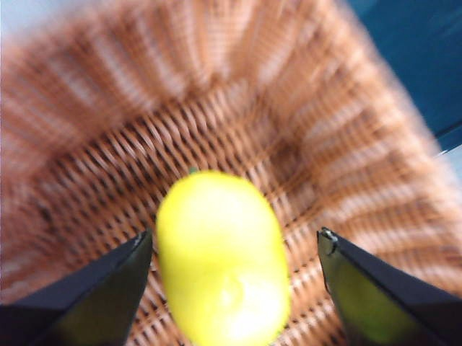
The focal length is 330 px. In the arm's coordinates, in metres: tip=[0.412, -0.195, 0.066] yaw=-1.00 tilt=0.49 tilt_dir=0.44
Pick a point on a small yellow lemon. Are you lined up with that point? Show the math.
Small yellow lemon: at (222, 260)
Spot straight below the gripper: (236, 239)
Error right in the image ~ -0.006 m
Error up in the image ~ -0.007 m
Image right, in the arm's axes = (cos(yaw), sin(yaw)) = (cos(-1.00), sin(-1.00)) = (0.540, -0.841)
Image up, in the arm's axes = (-sin(yaw), cos(yaw)) = (0.841, 0.540)
Move = error right * image right + error up * image up = -0.006 * (0.540, -0.841) + (-0.007) * (0.841, 0.540) = (-0.009, 0.001) m
Target = tip + move = (0.412, -0.195) + (-0.009, 0.001) = (0.403, -0.194) m
Distance to move = sqrt((-0.009)**2 + 0.001**2) = 0.009 m
Lined up (within 0.02 m)? 0.009 < 0.02, so yes
